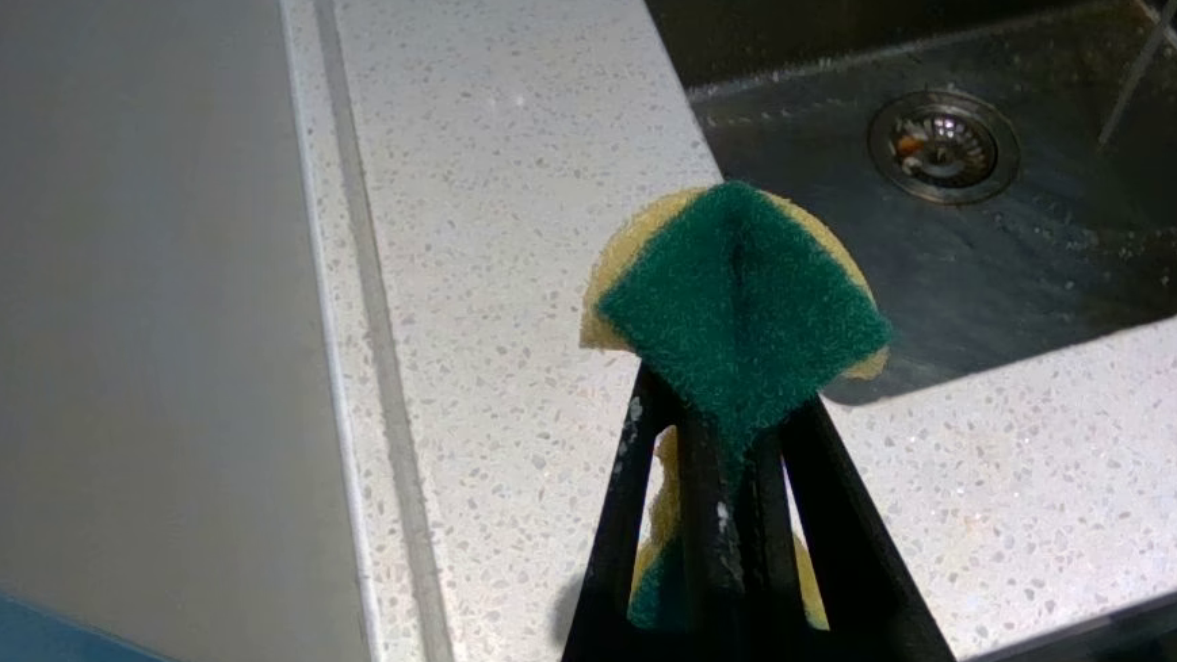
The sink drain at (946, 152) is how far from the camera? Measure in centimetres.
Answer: 69.8
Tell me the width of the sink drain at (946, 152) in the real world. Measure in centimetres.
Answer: 11.8
